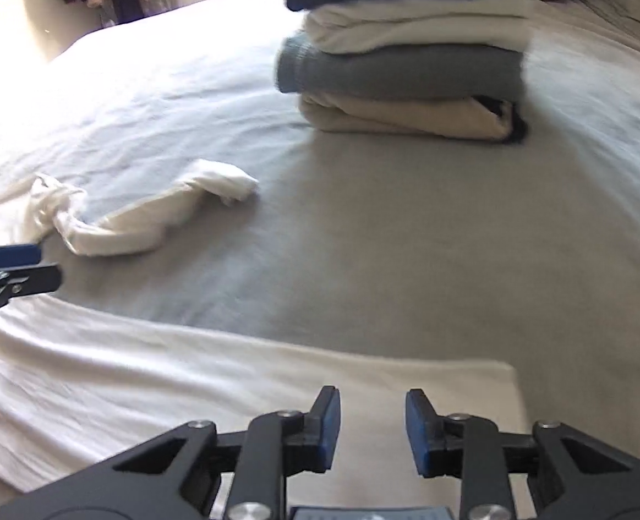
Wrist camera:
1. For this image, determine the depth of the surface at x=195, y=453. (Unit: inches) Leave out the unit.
2.9
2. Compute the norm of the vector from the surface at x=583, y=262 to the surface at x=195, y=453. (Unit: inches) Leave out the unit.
9.0
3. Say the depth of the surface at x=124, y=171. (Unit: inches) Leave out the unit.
16.0
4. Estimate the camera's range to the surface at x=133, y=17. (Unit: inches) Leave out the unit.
87.5
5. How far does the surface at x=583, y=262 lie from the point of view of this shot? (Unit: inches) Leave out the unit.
8.2
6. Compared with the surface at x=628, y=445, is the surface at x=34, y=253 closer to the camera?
no
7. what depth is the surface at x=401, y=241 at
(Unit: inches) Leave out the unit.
9.8
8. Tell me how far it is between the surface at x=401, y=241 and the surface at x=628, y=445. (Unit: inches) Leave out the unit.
6.8
